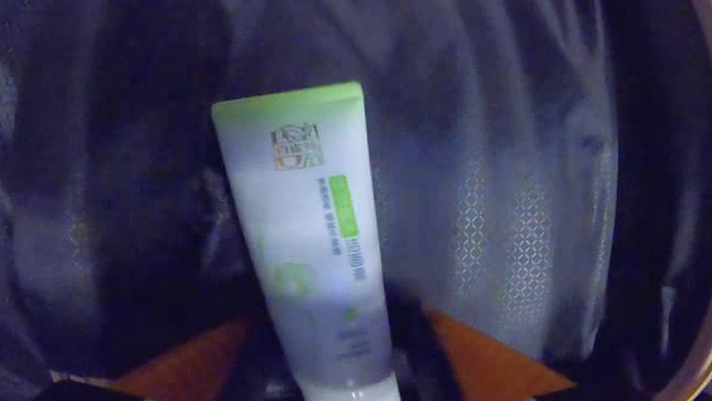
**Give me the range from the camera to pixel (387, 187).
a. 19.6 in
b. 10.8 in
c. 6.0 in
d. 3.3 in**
c

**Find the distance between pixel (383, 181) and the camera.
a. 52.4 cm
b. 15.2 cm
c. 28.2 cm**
b

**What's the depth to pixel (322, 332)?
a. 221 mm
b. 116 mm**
b

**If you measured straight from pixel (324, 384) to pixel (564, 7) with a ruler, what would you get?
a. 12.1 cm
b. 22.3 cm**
b

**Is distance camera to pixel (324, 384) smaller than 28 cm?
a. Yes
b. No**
a

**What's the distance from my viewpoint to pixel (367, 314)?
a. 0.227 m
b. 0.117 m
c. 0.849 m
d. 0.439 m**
b

